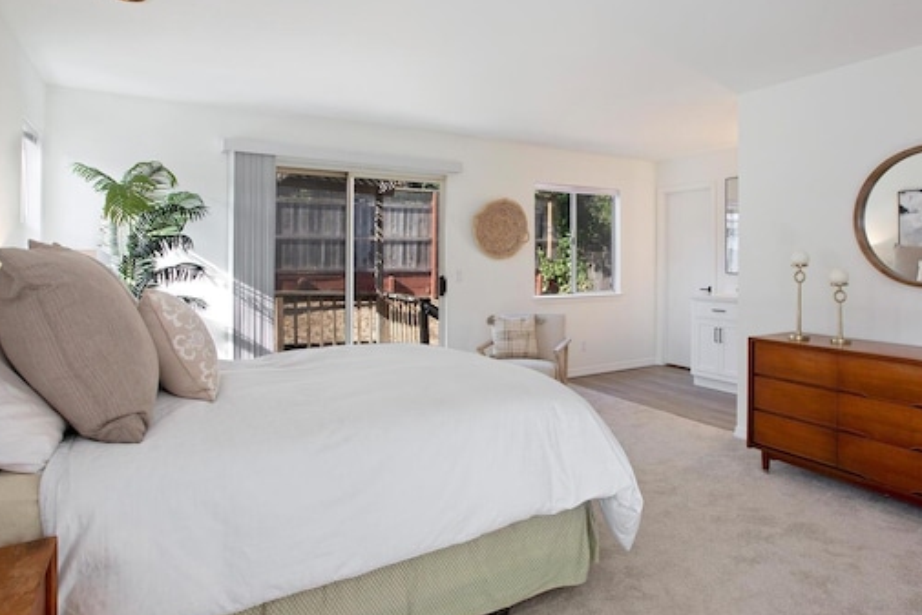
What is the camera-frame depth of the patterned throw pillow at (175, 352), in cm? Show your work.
Edge pixels: (167, 292), (198, 400)
Real size across the line of sight ≈ 36.9 cm
Apparent size = √((198 − 167)² + (400 − 292)²) = 112 px
Focal length ≈ 570 px
Distance = focal length × real size / apparent size = 570 × 36.9 / 112 = 187.8 cm
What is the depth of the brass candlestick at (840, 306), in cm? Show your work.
Edge pixels: (840, 282), (841, 346)
Real size across the line of sight ≈ 36.5 cm
Apparent size = √((841 − 840)² + (346 − 282)²) = 64 px
Distance = focal length × real size / apparent size = 570 × 36.5 / 64 = 325.1 cm
